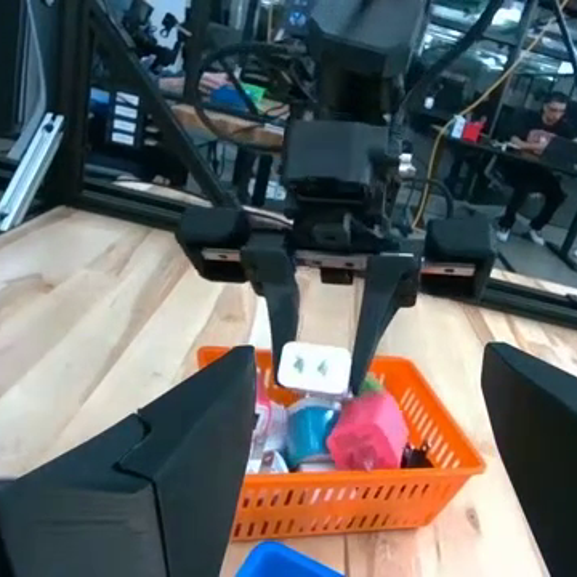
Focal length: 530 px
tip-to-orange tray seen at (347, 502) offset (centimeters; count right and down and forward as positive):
(-0.3, 15.3, 12.5)
